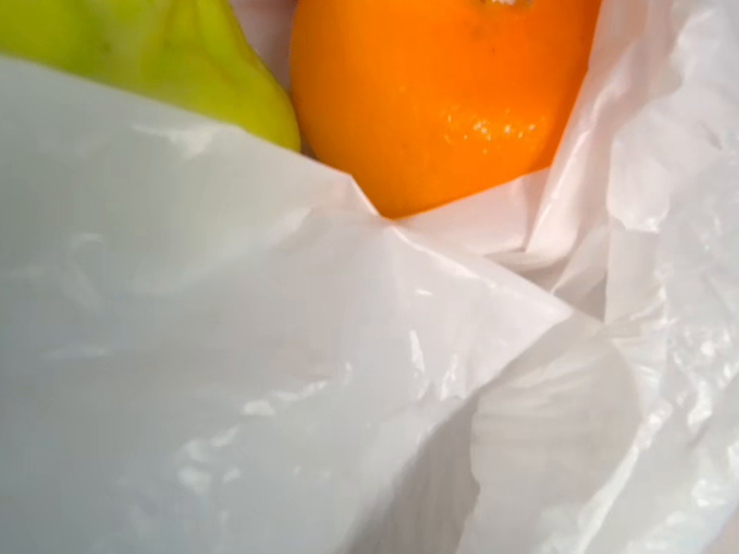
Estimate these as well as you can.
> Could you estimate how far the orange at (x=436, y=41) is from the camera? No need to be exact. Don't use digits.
one hundred seven millimetres
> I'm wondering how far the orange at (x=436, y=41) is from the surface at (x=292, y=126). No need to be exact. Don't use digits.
thirty-six millimetres
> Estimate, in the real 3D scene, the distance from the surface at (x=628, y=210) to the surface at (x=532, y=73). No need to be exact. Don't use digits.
thirty-four millimetres
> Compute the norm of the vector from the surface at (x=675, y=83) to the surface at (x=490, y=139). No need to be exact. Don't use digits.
thirty-eight millimetres
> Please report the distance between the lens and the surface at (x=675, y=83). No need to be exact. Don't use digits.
ninety-eight millimetres
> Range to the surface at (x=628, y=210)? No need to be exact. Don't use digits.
one hundred six millimetres
